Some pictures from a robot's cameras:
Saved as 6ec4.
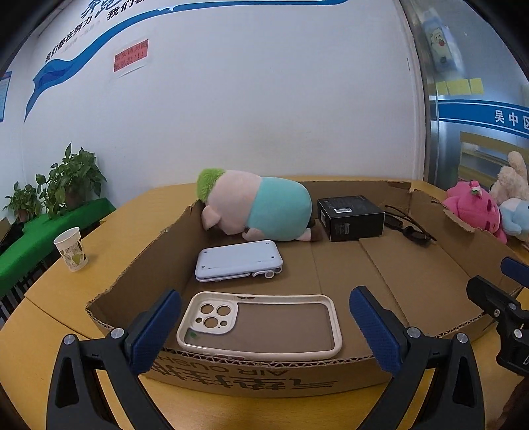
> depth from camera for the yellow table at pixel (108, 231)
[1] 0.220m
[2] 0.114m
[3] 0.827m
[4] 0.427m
[4] 0.427m
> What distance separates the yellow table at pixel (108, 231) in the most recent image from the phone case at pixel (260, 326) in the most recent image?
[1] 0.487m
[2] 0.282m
[1] 0.487m
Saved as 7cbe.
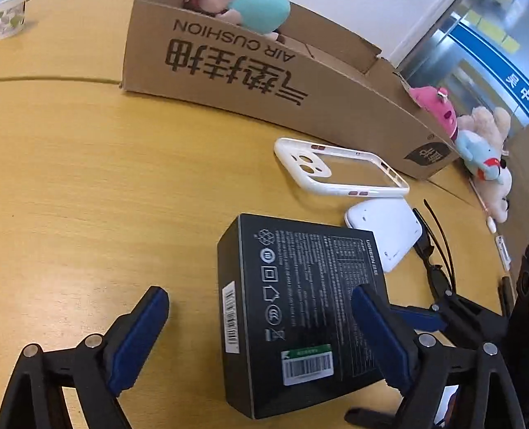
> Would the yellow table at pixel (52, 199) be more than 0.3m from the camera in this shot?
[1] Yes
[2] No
[2] No
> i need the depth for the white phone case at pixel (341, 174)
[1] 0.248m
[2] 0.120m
[1] 0.248m
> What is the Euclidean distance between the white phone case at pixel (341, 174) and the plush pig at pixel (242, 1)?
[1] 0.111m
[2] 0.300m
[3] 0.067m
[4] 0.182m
[2] 0.300m
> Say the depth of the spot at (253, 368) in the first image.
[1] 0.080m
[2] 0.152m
[1] 0.080m
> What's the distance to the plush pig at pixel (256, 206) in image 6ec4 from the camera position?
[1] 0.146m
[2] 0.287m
[2] 0.287m
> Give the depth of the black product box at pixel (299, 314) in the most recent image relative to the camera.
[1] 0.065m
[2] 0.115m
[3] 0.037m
[2] 0.115m
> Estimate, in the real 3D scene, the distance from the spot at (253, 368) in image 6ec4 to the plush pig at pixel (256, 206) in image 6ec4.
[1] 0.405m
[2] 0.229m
[2] 0.229m
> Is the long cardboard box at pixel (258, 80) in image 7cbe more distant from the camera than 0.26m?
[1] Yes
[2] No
[2] No
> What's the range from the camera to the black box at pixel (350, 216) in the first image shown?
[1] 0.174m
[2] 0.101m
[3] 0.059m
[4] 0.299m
[4] 0.299m
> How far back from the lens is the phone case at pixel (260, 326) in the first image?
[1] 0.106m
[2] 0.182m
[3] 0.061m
[2] 0.182m
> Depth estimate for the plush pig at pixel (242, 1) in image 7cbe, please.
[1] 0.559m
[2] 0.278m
[2] 0.278m
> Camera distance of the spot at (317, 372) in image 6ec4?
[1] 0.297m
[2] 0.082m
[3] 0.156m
[2] 0.082m
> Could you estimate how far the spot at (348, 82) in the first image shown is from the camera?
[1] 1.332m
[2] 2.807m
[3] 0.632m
[3] 0.632m
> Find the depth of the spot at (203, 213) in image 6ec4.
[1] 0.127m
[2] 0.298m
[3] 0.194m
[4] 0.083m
[2] 0.298m
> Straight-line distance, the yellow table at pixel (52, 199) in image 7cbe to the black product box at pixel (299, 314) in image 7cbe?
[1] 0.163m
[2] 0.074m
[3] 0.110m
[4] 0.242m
[1] 0.163m
